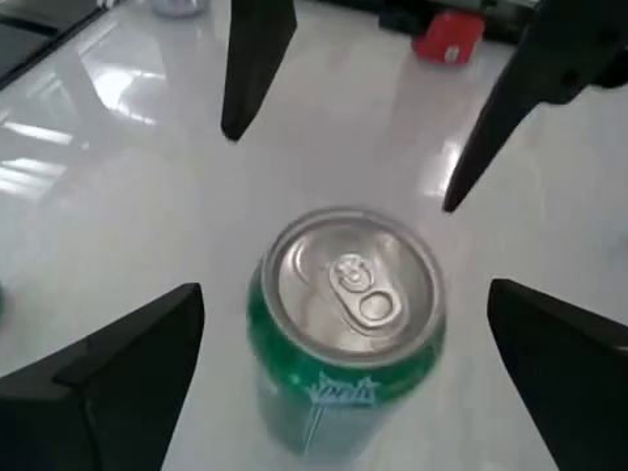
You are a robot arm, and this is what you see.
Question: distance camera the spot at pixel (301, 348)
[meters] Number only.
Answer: 0.116

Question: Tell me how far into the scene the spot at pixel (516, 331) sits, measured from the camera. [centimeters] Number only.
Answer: 9.5

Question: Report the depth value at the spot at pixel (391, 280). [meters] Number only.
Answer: 0.128

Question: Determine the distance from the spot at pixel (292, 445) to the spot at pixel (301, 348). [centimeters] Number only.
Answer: 11.6

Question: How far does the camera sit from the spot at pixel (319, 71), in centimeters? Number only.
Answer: 40.5

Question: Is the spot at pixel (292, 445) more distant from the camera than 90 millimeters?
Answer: Yes.

